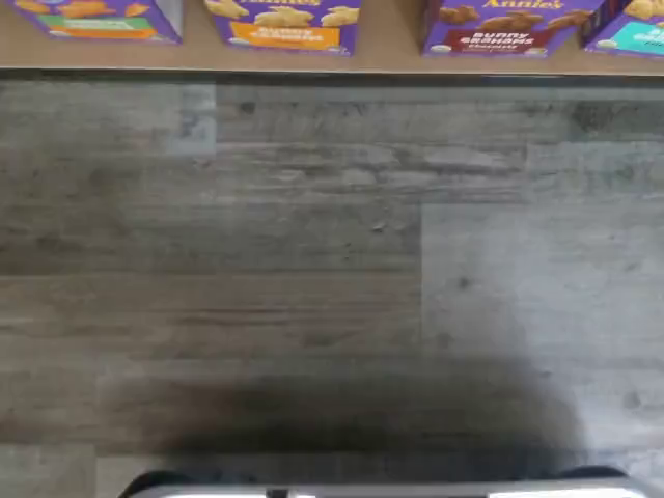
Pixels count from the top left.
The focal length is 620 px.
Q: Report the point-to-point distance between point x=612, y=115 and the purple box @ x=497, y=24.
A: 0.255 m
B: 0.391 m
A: A
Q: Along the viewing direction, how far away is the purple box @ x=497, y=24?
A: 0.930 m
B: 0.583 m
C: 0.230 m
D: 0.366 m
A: B
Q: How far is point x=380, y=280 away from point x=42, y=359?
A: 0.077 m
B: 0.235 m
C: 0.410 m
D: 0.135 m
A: C
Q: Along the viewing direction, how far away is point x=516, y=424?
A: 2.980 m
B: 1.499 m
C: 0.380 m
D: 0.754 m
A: D
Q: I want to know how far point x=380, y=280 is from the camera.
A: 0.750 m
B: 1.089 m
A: A
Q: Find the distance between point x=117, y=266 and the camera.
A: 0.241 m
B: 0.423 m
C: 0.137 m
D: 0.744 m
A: D
